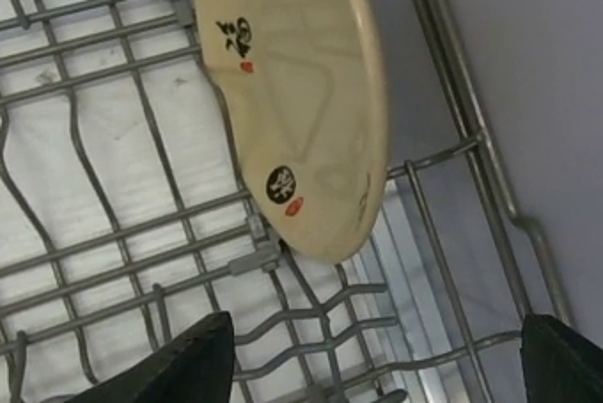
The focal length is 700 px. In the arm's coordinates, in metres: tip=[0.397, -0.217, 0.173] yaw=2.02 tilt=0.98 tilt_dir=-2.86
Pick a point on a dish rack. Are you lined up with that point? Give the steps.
Dish rack: pixel (34, 213)
Going straight down, the gripper lands at: (284, 318)
Error right in the image ≈ -0.108 m
Error up in the image ≈ 0.045 m
Image right, in the arm's axes = (cos(yaw), sin(yaw)) = (cos(2.02), sin(2.02)) = (-0.434, 0.901)
Image up, in the arm's axes = (-sin(yaw), cos(yaw)) = (-0.901, -0.434)
Move = error right × image right + error up × image up = -0.108 × (-0.434, 0.901) + 0.045 × (-0.901, -0.434) = (0.006, -0.117) m
New position = tip + move = (0.397, -0.217) + (0.006, -0.117) = (0.403, -0.334) m
Distance to move = √(0.006² + (-0.117)²) = 0.117 m
Lined up (within 0.02 m)? 0.117 ≥ 0.02, so no
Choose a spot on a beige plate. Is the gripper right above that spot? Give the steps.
Beige plate: pixel (288, 27)
Going straight down, the gripper lands at: (284, 318)
Error right in the image ≈ -0.007 m
Error up in the image ≈ 0.109 m
Image right, in the arm's axes = (cos(yaw), sin(yaw)) = (cos(2.02), sin(2.02)) = (-0.434, 0.901)
Image up, in the arm's axes = (-sin(yaw), cos(yaw)) = (-0.901, -0.434)
Move = error right × image right + error up × image up = -0.007 × (-0.434, 0.901) + 0.109 × (-0.901, -0.434) = (-0.095, -0.054) m
New position = tip + move = (0.397, -0.217) + (-0.095, -0.054) = (0.302, -0.271) m
Distance to move = √((-0.095)² + (-0.054)²) = 0.109 m
Lined up (within 0.02 m)? 0.109 ≥ 0.02, so no
